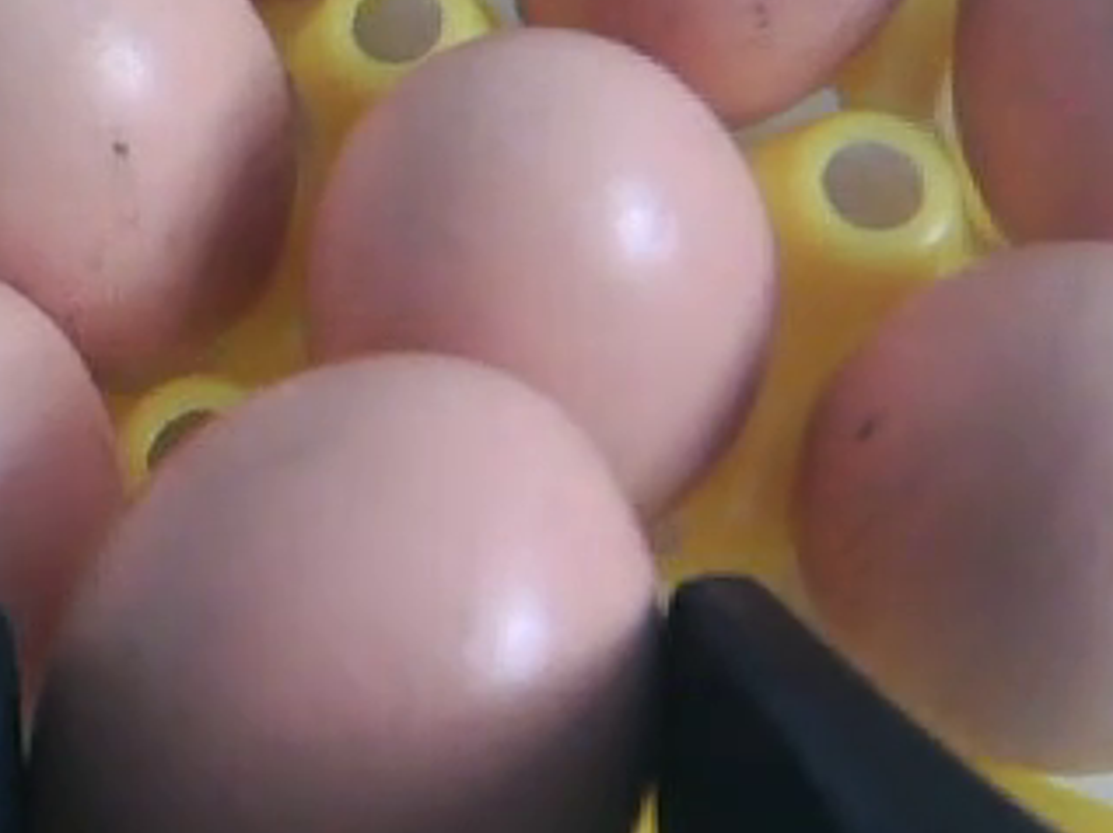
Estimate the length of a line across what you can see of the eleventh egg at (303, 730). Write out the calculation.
Real span ≈ 4.0 cm
Edge pixels: (37, 720), (649, 744)
Span in pixels = √((649 − 37)² + (744 − 720)²) = 612 px
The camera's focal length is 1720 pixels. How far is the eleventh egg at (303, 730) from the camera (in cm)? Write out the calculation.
Distance = focal length × real span / span in pixels = 1720 × 4.0 / 612 = 11.2 cm
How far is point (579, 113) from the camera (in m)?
0.140
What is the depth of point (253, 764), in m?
0.103
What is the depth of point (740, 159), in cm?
14.9
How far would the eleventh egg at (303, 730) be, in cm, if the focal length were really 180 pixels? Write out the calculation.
Distance = focal length × real span / span in pixels = 180 × 4.0 / 612 = 1.2 cm
